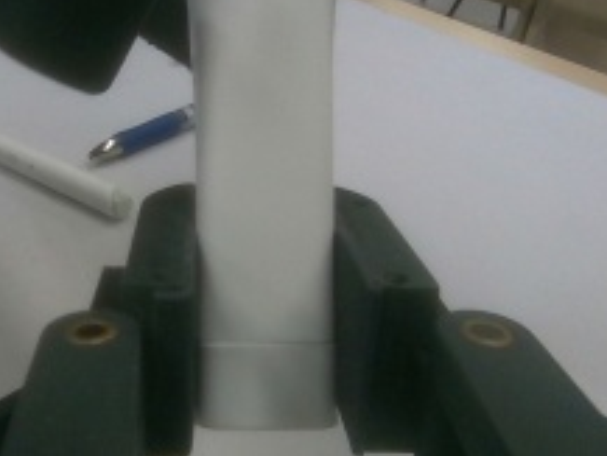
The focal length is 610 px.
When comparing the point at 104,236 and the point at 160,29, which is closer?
the point at 160,29

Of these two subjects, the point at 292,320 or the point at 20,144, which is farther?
the point at 20,144

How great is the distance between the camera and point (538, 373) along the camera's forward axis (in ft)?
0.22

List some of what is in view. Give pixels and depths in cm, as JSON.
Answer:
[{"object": "white tube", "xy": [264, 177], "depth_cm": 7.4}]

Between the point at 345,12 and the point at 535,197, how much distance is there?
0.878ft

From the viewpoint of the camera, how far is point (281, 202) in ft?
0.24

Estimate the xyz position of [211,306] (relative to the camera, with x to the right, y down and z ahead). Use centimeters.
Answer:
(-1.1, 1.0, 7.4)

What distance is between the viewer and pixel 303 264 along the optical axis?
7.7 centimetres

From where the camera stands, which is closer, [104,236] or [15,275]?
[15,275]

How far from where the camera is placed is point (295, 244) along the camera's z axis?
76 mm

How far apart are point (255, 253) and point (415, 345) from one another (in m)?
0.02

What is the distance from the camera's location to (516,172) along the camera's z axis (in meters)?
0.33

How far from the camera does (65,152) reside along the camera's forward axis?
28.9cm

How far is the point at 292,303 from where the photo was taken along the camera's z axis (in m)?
0.08

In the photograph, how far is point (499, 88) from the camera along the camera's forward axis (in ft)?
1.35

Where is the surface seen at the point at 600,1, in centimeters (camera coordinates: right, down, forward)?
(71.6, -55.9, 159.6)

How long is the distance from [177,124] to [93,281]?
0.12 metres

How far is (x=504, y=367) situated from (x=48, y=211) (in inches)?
8.87
